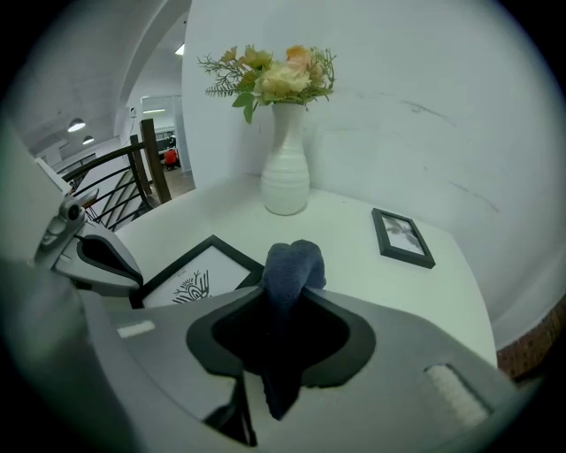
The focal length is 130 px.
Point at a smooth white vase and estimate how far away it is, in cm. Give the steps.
Position in the image: (285, 182)
Opposite edges: (266, 159), (306, 159)
Size in pixels = 306 - 266 = 40 px
Actual size ≈ 7.2 cm
Depth = focal length * actual size / size in pixels = 130 * 7.2 / 40 = 23.4 cm
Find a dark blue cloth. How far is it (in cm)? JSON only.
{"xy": [294, 261], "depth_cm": 10.6}
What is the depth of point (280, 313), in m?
0.087
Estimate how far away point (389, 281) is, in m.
0.151
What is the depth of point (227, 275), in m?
0.150
